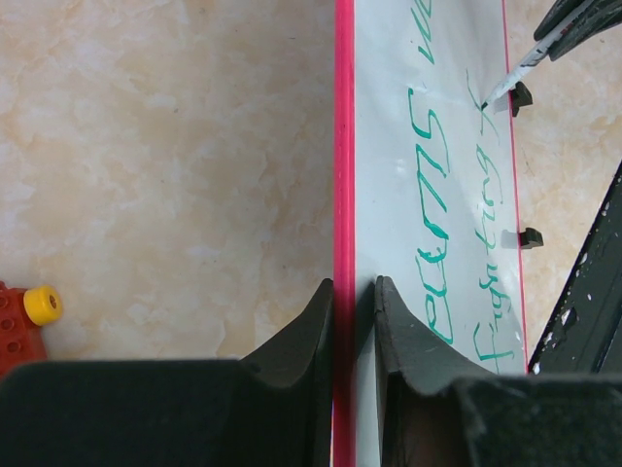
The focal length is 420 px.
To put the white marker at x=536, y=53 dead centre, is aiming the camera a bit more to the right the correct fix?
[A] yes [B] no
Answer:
A
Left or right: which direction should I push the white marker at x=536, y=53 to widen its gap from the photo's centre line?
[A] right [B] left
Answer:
A
